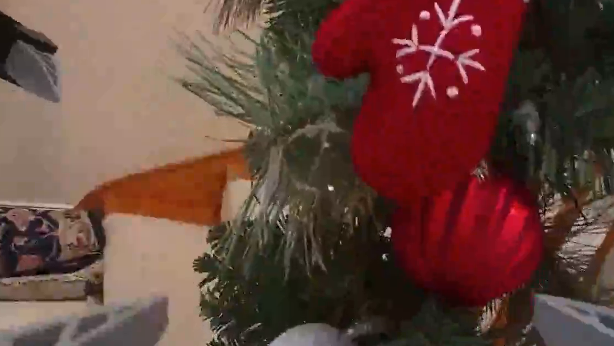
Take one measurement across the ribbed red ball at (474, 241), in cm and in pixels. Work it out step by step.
Physical size ~ 7.0 cm
Edge pixels: (405, 270), (540, 215)
Apparent size = sqrt((540 - 405)**2 + (270 - 215)**2) = 146 px
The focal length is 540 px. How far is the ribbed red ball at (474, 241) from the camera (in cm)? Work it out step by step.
Depth = focal length * physical size / apparent size = 540 * 7.0 / 146 = 25.9 cm
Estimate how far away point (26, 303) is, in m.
1.411
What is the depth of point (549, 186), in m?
0.250
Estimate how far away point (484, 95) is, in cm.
18.6
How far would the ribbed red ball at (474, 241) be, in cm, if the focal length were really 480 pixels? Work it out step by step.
Depth = focal length * physical size / apparent size = 480 * 7.0 / 146 = 23.0 cm
